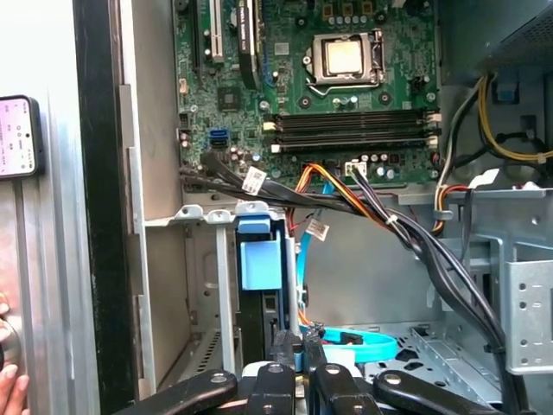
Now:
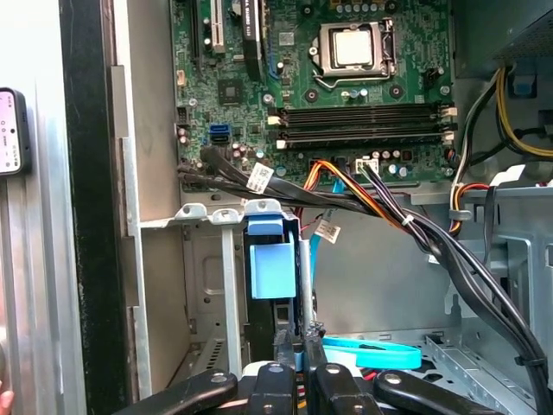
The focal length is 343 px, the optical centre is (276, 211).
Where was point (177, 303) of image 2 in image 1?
[179, 295]
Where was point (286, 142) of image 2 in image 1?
[280, 146]
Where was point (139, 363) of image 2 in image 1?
[143, 344]
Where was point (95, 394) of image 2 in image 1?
[105, 370]
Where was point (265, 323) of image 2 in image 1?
[255, 312]
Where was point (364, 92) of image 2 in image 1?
[354, 99]
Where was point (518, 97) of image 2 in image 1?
[501, 103]
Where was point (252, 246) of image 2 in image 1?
[243, 243]
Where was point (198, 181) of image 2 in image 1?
[198, 182]
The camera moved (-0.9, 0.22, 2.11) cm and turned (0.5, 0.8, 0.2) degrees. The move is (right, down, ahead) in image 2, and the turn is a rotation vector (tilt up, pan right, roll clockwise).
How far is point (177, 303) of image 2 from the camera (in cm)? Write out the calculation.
Match in image 1: (179, 295)
Lens distortion: small
With the camera's turn undone = (179, 295) rotated by (-0.5, -0.8, -0.2) degrees = (174, 299)
Shift in y = 299 - 303 = -4 px, too small to triangulate
Depth by eye ≈ 28.1 cm
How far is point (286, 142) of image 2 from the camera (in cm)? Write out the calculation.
Match in image 1: (280, 146)
Lens distortion: small
With the camera's turn undone = (280, 146) rotated by (-0.5, -0.8, -0.2) degrees = (275, 149)
Shift in x = 275 - 286 = -11 px
Pixels from centre = 275 - 276 = -1 px
Depth = (focal length · move right - pixels from centre · move ahead) / shift = (343 · (-0.9) - (-1) · 2.11) / (-11) = (-308.7 - (-2.11)) / (-11) = -306.59 / (-11) = 27.9 cm
